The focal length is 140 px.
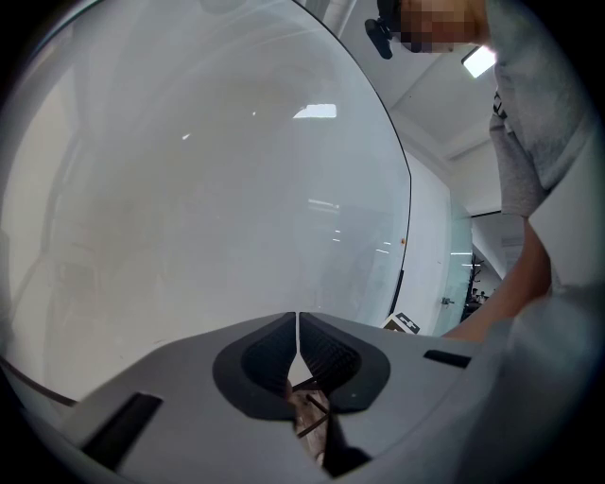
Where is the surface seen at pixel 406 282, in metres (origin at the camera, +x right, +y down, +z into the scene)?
(0.961, 0.367, 1.117)

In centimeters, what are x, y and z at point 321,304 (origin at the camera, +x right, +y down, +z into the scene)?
(3.3, 10.3, 22.2)

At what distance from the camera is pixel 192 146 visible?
0.088 m

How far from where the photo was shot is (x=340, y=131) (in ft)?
0.688

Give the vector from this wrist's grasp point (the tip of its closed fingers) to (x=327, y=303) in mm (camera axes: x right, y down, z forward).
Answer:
(37, 53, 123)

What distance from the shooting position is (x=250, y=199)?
12.9cm

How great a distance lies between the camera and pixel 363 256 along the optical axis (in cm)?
30.5

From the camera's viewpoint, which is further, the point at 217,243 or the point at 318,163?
the point at 318,163

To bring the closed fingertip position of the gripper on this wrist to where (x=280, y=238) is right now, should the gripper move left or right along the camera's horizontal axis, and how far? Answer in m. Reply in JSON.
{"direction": "left", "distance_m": 0.031}

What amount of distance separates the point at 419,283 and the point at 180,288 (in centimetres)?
170.1

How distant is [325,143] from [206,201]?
184 millimetres

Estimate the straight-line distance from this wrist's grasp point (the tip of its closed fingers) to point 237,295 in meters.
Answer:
0.074

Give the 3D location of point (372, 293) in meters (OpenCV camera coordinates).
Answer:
(0.214, 0.154, 0.389)

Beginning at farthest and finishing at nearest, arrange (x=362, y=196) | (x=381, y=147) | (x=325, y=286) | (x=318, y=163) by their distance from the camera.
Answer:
(x=381, y=147), (x=362, y=196), (x=325, y=286), (x=318, y=163)

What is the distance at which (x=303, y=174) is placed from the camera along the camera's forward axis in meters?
0.168

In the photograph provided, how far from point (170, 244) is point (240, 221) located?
0.205ft

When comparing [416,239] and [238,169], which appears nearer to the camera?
[238,169]

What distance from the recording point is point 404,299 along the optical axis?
1.105m

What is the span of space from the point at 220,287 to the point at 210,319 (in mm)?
34

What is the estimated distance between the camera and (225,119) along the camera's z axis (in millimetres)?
99

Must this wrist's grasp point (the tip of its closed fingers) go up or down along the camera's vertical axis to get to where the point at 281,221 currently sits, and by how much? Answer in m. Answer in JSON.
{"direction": "up", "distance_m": 0.076}

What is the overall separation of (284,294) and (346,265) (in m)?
0.139

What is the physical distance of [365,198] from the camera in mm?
285

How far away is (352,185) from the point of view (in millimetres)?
244

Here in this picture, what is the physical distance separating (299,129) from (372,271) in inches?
14.29

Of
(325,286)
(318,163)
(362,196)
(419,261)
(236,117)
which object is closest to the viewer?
(236,117)

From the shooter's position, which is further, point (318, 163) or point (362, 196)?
point (362, 196)
